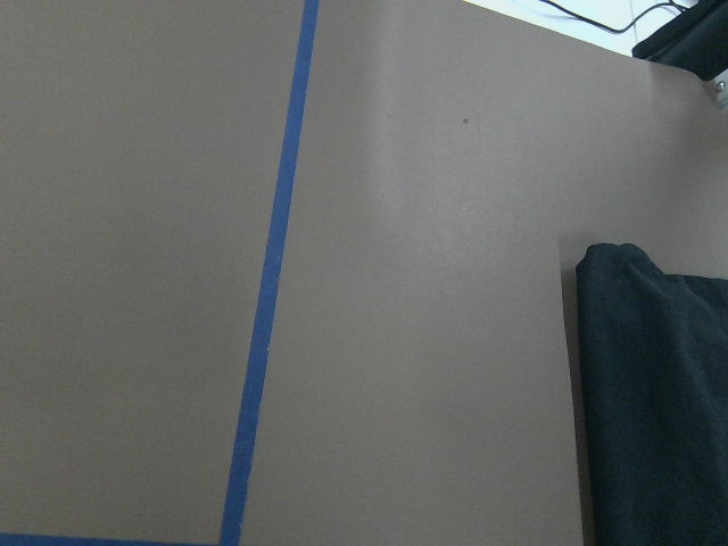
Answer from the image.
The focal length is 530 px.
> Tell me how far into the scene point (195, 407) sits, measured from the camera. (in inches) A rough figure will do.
about 10 inches
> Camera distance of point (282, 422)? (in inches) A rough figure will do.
about 11 inches
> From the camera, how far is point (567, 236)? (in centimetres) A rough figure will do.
about 37 centimetres
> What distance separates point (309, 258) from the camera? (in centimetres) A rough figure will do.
about 31 centimetres
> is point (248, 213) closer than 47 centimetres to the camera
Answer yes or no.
yes
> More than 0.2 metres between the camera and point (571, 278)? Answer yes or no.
yes
